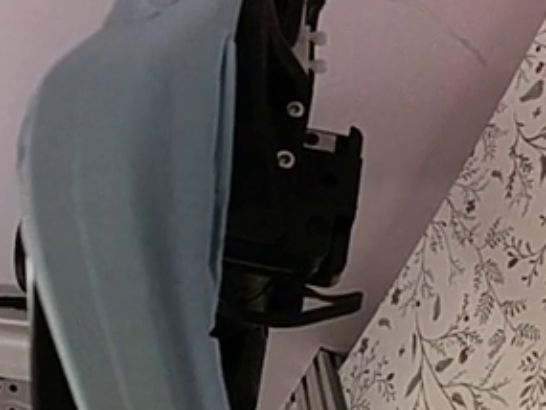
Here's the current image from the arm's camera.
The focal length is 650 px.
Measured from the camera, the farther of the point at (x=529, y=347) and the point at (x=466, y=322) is the point at (x=466, y=322).
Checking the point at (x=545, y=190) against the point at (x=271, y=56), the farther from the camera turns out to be the point at (x=545, y=190).
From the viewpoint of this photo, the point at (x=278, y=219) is 21.3 centimetres away.
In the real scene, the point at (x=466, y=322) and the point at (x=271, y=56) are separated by 35.5 centimetres, point to point.
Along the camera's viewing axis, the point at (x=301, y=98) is 22.8 centimetres out.
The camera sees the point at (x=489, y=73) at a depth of 64.3 centimetres.
